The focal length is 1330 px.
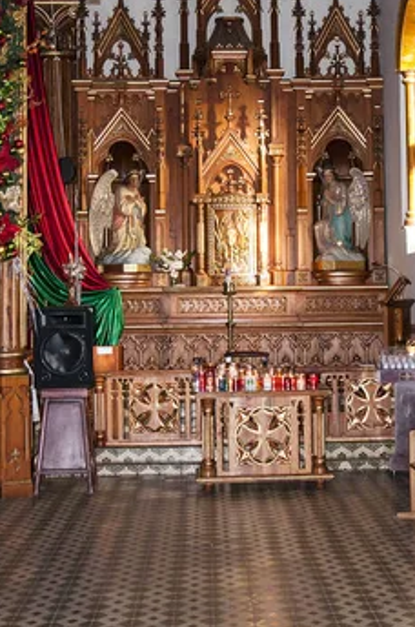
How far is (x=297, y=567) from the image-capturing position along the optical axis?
6.89 meters

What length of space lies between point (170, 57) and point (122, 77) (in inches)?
25.3

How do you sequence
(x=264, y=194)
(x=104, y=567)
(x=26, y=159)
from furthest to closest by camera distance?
(x=264, y=194) > (x=26, y=159) > (x=104, y=567)

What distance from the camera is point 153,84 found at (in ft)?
46.5

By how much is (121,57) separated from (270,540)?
25.6 feet

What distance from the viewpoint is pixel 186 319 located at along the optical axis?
13.5m

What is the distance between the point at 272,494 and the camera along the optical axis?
9.48m

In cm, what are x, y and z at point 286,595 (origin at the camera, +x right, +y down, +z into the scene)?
(37, 130, 626)

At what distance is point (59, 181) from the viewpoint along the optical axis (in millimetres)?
10489

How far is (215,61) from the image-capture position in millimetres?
14145

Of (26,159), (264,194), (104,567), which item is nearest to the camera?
(104,567)

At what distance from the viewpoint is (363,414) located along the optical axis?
10967 mm

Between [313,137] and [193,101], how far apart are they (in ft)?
4.43

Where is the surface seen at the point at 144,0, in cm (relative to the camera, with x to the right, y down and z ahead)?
(-69, -343, 1455)

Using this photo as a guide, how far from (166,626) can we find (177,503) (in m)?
3.44

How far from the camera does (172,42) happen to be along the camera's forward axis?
14.5 meters

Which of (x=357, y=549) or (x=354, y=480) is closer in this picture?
(x=357, y=549)

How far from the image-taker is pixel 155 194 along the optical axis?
1426 cm

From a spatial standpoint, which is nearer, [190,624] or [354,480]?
[190,624]

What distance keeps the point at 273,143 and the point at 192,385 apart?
4.15 meters

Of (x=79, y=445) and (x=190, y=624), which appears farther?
(x=79, y=445)

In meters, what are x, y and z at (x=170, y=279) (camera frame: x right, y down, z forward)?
(-0.39, -0.35, 13.89)

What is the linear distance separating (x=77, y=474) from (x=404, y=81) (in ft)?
18.2
